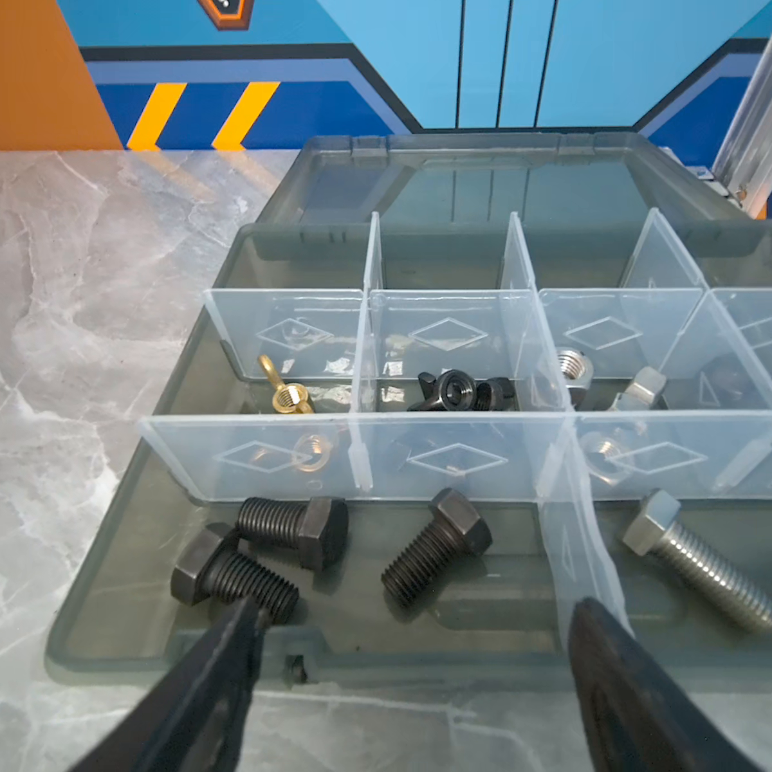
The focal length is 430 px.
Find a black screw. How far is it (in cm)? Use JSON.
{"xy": [455, 534], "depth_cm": 15.5}
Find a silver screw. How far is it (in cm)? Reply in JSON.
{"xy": [657, 534], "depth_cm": 15.5}
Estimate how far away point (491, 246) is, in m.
0.240
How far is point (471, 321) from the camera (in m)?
0.194
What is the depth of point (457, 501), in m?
0.159
